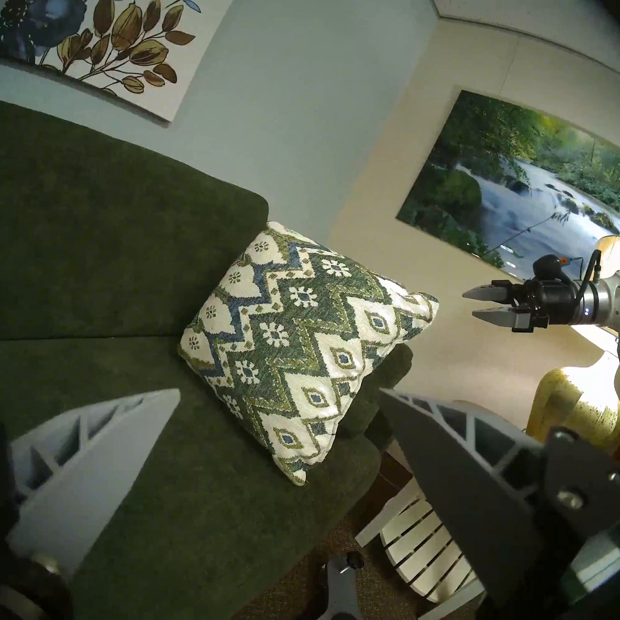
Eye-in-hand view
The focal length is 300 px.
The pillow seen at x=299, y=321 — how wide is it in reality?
34.2 cm
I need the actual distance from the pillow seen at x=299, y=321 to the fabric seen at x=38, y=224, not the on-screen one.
51.3 cm
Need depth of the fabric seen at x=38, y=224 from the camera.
49.9 cm
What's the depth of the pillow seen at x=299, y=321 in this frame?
53.3 cm
